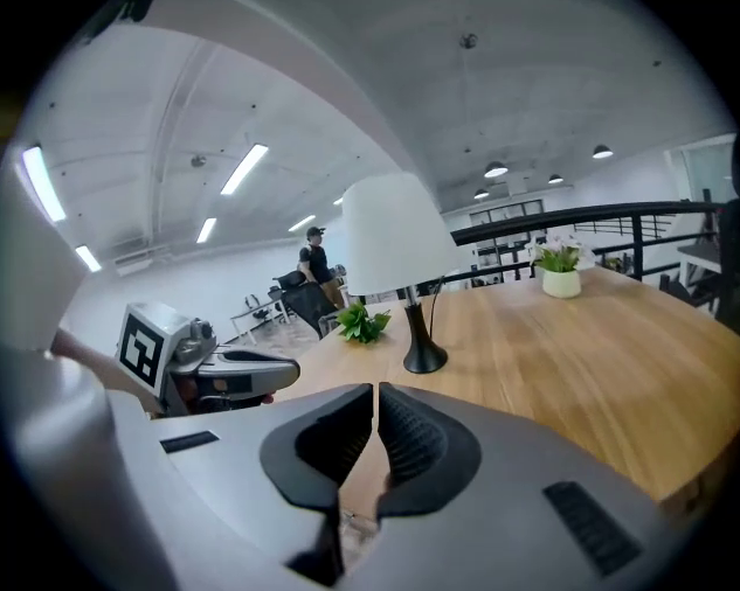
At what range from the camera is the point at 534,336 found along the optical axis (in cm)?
31.1

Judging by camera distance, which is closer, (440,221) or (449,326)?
(440,221)

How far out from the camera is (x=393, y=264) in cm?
23.3

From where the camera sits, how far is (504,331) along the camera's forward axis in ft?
1.244

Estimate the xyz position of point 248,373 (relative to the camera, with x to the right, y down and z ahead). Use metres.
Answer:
(-0.119, 0.076, 0.146)

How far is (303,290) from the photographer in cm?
160.4

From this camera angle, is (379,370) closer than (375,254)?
No

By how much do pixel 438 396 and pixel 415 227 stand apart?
0.211 metres

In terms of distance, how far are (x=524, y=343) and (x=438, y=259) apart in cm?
29.8

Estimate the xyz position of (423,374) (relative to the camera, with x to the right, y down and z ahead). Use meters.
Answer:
(0.113, 0.167, 0.348)

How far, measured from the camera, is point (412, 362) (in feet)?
1.223

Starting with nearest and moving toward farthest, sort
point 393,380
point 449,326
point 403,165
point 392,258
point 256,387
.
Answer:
1. point 256,387
2. point 392,258
3. point 393,380
4. point 449,326
5. point 403,165

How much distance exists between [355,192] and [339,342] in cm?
52.1

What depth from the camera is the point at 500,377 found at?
0.259 metres

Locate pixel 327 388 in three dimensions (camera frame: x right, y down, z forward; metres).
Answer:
(-0.102, 0.223, 0.393)

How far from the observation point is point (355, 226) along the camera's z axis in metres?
0.262

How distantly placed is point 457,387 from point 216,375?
35.2 cm

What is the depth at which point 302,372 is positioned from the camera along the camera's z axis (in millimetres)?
500

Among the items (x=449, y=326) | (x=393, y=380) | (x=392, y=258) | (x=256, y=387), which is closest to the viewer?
(x=256, y=387)

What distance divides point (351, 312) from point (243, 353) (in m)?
0.438

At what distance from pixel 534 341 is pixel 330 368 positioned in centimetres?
51.8

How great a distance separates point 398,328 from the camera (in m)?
0.599

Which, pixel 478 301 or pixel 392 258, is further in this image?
pixel 478 301
